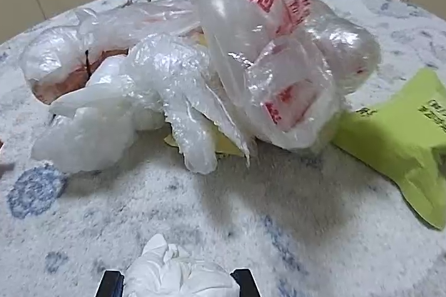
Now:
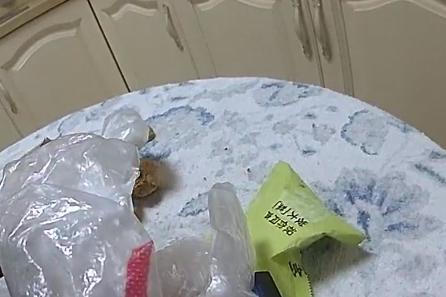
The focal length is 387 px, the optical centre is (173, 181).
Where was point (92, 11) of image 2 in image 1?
out of view
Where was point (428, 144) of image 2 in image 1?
out of view
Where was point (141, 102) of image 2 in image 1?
out of view
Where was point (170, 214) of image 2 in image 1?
hidden
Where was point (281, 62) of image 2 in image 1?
out of view
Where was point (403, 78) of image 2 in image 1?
out of view
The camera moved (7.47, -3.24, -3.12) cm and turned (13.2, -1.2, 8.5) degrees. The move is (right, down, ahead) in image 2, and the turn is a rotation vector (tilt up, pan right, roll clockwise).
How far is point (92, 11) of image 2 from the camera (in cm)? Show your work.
In image 1: out of view, so can't triangulate
Depth ≈ 120.7 cm
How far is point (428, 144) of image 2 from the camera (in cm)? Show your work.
In image 1: out of view, so can't triangulate
Depth ≈ 20.9 cm
